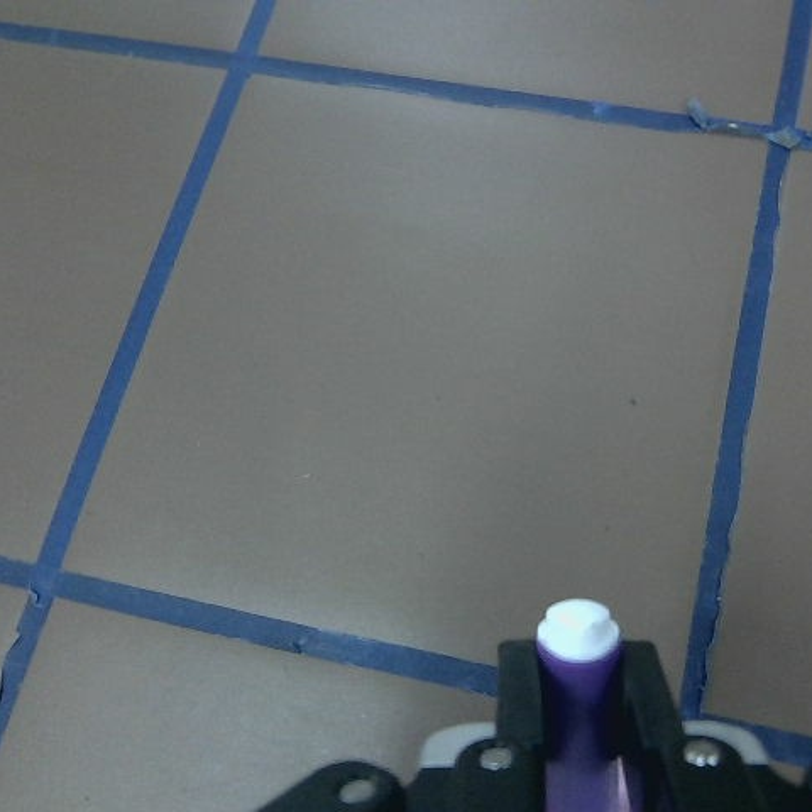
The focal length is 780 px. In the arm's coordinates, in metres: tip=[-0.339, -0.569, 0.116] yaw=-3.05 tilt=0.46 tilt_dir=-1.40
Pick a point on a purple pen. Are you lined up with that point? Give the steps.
Purple pen: pixel (576, 633)
Spot straight below the gripper: (576, 690)
Offset right in the image: about 0.000 m
Offset up in the image: about 0.010 m
Image right, in the arm's axes = (cos(yaw), sin(yaw)) = (cos(-3.05), sin(-3.05)) = (-0.996, -0.091)
Image up, in the arm's axes = (-sin(yaw), cos(yaw)) = (0.091, -0.996)
Move = offset right * image right + offset up * image up = 0.000 * (-0.996, -0.091) + 0.010 * (0.091, -0.996) = (0.001, -0.010) m
Goal = tip + move = (-0.339, -0.569) + (0.001, -0.010) = (-0.338, -0.579) m
Length of the move = sqrt(0.001^2 + (-0.010)^2) = 0.010 m
Lined up (within 0.02 m)? 0.010 < 0.02, so yes
